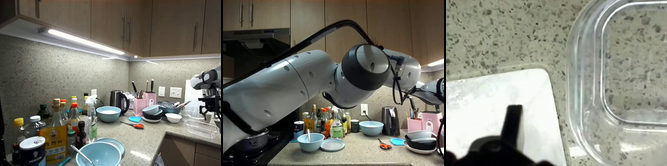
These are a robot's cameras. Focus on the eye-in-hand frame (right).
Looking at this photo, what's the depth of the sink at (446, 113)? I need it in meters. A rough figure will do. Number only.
0.48
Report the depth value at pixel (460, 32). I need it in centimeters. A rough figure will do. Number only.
27
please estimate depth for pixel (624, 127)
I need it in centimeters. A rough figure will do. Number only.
27
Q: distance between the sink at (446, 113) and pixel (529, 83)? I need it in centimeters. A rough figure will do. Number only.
25
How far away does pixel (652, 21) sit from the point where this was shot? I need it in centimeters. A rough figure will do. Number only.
24
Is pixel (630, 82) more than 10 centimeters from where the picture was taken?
yes
